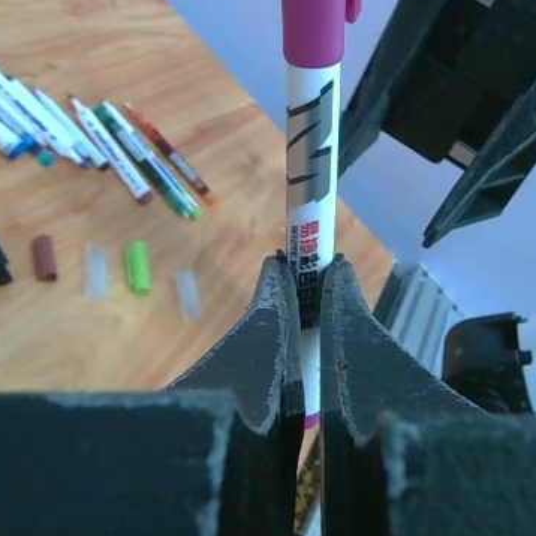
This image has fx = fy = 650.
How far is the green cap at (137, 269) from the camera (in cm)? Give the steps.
Actual size ≈ 4.2 cm
Endpoints: (134, 241), (141, 295)
Apparent size = √((141 − 134)² + (295 − 241)²) = 54 px
Depth = focal length × actual size ÷ apparent size = 650 × 4.2 ÷ 54 = 50.6 cm
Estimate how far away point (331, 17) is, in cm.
10.7
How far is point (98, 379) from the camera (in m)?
0.395
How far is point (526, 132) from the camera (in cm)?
29.7
